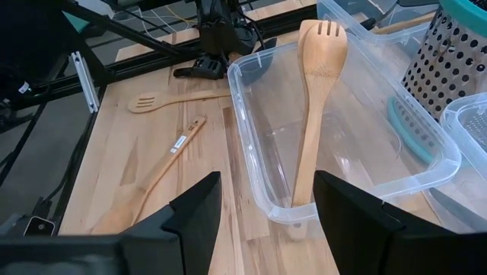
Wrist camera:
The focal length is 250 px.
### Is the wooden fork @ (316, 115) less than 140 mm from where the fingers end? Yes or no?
no

